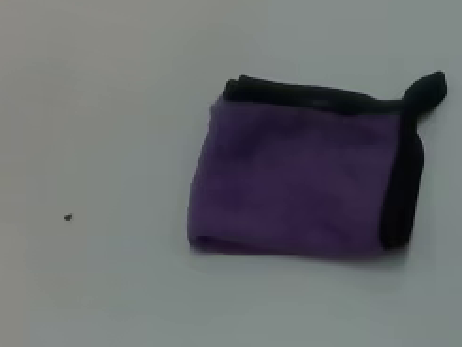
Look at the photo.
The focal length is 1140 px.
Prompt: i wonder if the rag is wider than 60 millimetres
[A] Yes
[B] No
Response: A

